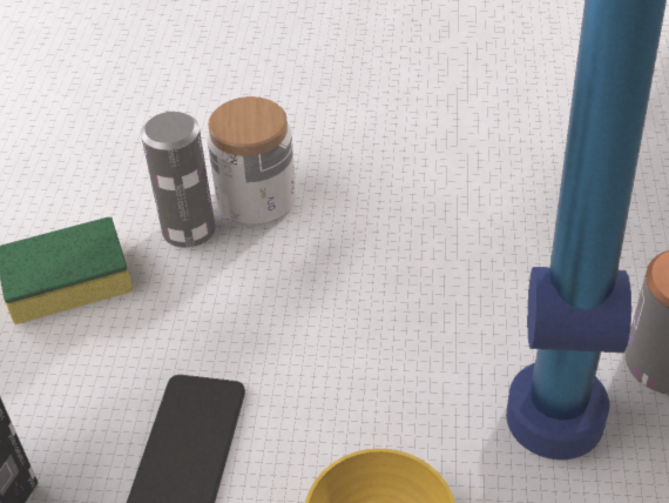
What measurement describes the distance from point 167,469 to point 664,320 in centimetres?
41.4

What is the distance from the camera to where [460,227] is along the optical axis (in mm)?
1029

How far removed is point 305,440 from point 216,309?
0.550 ft

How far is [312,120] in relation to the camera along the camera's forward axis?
1152 millimetres

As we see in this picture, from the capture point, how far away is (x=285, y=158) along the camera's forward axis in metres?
0.998

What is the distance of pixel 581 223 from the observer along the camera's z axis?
2.282 ft

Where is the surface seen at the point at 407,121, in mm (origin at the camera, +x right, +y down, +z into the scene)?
(81, -143, 1146)

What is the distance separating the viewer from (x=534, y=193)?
1.060 meters

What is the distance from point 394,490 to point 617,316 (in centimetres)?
22.4

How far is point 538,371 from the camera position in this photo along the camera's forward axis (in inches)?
31.90

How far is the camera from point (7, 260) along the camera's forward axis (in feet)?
3.176

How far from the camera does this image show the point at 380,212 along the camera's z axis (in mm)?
1048

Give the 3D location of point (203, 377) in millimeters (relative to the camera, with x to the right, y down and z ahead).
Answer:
(-113, 109, 901)

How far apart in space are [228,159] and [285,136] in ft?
0.197

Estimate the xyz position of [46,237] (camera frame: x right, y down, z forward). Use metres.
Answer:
(-0.273, -0.013, 0.987)

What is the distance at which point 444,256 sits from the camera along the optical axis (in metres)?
1.003
